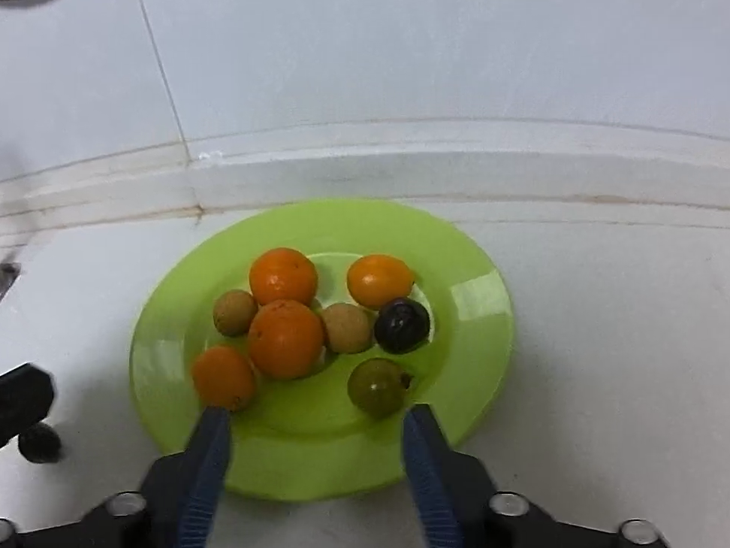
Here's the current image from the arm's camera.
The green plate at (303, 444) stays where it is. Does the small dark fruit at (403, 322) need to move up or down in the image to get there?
down
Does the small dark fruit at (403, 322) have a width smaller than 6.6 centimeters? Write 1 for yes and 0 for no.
1
